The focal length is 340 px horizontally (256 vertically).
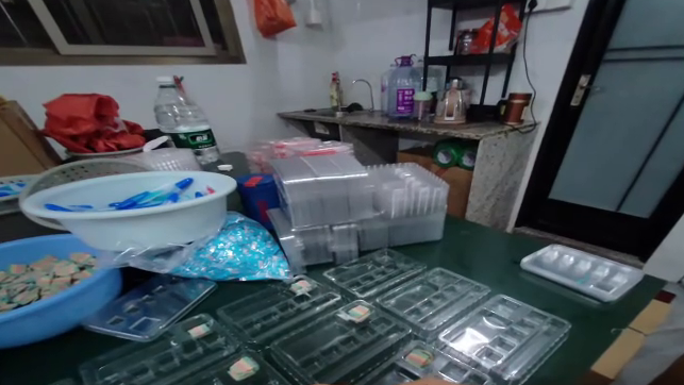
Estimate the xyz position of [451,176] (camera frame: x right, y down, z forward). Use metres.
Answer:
(0.559, -0.104, 1.743)

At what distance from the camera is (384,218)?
584mm

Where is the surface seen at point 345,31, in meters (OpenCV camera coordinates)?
(0.042, -1.198, 2.327)

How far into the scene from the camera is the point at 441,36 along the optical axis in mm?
1808

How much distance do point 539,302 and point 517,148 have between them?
1.382 meters

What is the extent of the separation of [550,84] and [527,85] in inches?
4.31

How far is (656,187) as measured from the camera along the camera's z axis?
57.67 inches

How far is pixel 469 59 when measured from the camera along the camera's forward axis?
1.759 m

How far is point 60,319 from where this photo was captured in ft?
1.398

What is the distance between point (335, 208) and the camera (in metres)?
0.546

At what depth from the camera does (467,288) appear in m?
0.476

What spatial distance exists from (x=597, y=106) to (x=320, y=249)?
5.779 feet

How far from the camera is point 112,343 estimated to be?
41.7cm

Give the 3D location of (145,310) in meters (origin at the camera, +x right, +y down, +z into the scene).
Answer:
(-0.291, 0.232, 0.486)

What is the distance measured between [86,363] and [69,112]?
109.4cm

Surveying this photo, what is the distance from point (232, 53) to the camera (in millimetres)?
2311

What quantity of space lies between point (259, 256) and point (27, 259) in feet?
1.291
